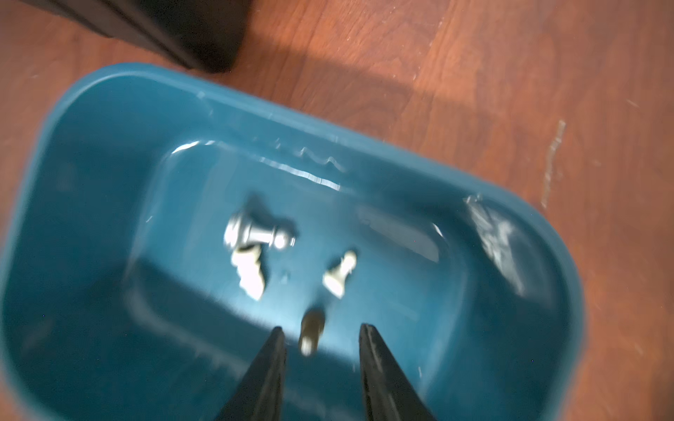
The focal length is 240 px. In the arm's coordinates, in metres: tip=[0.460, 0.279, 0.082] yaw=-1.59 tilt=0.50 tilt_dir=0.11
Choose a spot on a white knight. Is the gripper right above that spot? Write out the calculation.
White knight: at (249, 273)
Going straight down, the gripper lands at: (334, 292)
Offset right in the image ≈ -0.057 m
Offset up in the image ≈ 0.011 m
Image right, in the arm's axes = (cos(yaw), sin(yaw)) = (cos(-1.59), sin(-1.59)) = (-0.019, -1.000)
Image up, in the arm's axes = (-sin(yaw), cos(yaw)) = (1.000, -0.019)
Move = offset right · image right + offset up · image up = -0.057 · (-0.019, -1.000) + 0.011 · (1.000, -0.019) = (0.012, 0.057) m
Goal = tip + move = (0.460, 0.279) + (0.012, 0.057) = (0.472, 0.336) m
Length of the move = √(0.012² + 0.057²) = 0.058 m
Lined up (within 0.02 m)? 0.058 ≥ 0.02, so no
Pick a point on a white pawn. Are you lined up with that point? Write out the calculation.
White pawn: at (341, 273)
Going straight down, the gripper lands at: (334, 292)
Offset right in the image ≈ 0.004 m
Offset up in the image ≈ 0.012 m
Image right, in the arm's axes = (cos(yaw), sin(yaw)) = (cos(-1.59), sin(-1.59)) = (-0.019, -1.000)
Image up, in the arm's axes = (-sin(yaw), cos(yaw)) = (1.000, -0.019)
Move = offset right · image right + offset up · image up = 0.004 · (-0.019, -1.000) + 0.012 · (1.000, -0.019) = (0.012, -0.004) m
Goal = tip + move = (0.460, 0.279) + (0.012, -0.004) = (0.472, 0.275) m
Length of the move = √(0.012² + (-0.004)²) = 0.013 m
Lined up (within 0.02 m)? 0.013 < 0.02, so yes
